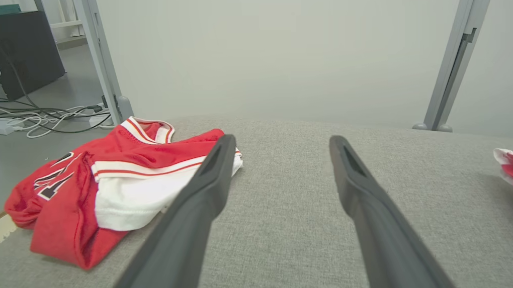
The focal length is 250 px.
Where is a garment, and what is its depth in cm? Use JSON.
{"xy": [81, 182], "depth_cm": 21.5}
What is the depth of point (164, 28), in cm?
69.1
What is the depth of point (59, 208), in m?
0.196
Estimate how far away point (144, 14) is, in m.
0.680
